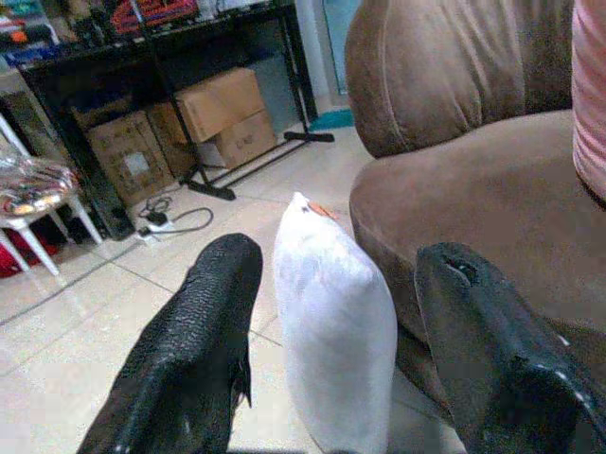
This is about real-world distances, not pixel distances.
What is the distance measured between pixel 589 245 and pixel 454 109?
1.299 feet

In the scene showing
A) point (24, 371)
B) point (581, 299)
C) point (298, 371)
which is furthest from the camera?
point (24, 371)

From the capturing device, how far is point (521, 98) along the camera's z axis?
718 millimetres

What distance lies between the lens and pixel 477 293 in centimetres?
7.2

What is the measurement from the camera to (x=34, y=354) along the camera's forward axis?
1.08m

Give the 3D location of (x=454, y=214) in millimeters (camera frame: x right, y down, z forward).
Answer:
(178, -16, 471)

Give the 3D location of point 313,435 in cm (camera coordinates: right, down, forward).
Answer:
(0.8, 34.3, 63.2)

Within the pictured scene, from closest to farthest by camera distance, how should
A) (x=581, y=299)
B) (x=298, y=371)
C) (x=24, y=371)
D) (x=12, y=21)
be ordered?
(x=581, y=299) < (x=298, y=371) < (x=24, y=371) < (x=12, y=21)

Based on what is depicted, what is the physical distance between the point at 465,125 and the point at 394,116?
0.16 metres

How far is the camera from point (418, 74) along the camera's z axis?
0.64m

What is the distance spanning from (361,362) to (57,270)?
142.4 centimetres

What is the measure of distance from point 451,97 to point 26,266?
66.10 inches

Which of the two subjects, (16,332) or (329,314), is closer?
(329,314)

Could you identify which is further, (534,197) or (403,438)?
(403,438)

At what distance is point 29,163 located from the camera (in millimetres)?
1342

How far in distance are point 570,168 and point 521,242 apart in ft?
0.46

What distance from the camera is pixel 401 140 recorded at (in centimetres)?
67.7

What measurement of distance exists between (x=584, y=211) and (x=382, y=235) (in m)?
0.23

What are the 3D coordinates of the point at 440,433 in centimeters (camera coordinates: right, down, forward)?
(22.0, 34.4, 64.0)

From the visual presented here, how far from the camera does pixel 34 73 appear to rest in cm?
127.6

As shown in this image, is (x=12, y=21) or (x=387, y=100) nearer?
(x=387, y=100)

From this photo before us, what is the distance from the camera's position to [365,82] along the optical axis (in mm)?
648

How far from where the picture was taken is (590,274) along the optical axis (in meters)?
0.35
